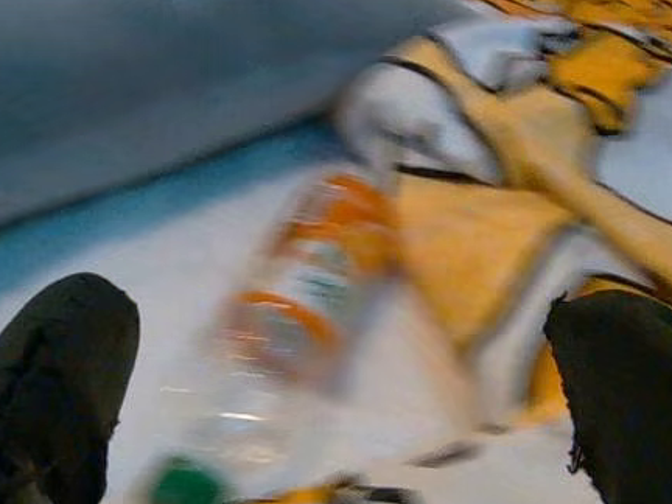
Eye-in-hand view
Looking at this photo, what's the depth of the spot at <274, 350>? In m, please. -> 0.276 meters
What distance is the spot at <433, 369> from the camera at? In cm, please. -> 28.0 centimeters
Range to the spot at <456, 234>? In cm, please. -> 29.9 centimeters
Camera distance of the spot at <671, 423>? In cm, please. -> 7.7 centimeters
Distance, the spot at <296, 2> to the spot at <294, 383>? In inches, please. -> 8.1 inches
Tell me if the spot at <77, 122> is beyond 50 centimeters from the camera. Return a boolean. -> false
